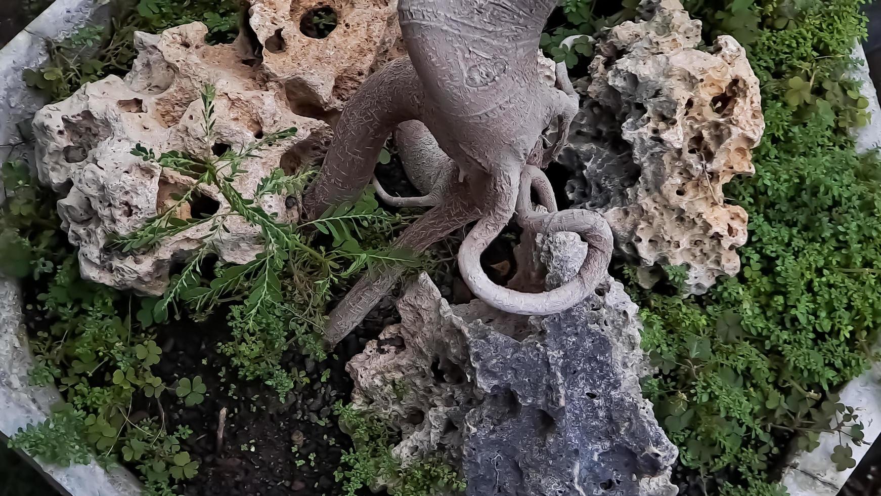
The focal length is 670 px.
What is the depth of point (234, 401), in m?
0.36
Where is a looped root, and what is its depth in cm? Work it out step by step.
Location: (535, 226)
Opposite edges: (460, 267), (612, 241)
Size in the image = sqrt((612 - 460)^2 + (267 - 241)^2) = 154 px
Actual size: about 6.3 cm
Depth = focal length * actual size / size in the image = 670 * 6.3 / 154 = 27.4 cm
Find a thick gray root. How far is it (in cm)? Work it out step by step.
Location: (365, 135)
Opposite edges: (310, 217), (409, 59)
Size in the image = sqrt((409 - 310)^2 + (217 - 59)^2) = 186 px
Actual size: about 8.3 cm
Depth = focal length * actual size / size in the image = 670 * 8.3 / 186 = 29.9 cm
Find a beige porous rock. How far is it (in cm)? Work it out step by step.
Location: (166, 126)
Opposite edges: (60, 213), (282, 91)
Size in the image = sqrt((282 - 60)^2 + (213 - 91)^2) = 253 px
Actual size: about 12.2 cm
Depth = focal length * actual size / size in the image = 670 * 12.2 / 253 = 32.3 cm
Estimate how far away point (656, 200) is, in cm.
35.1
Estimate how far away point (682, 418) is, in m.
0.35
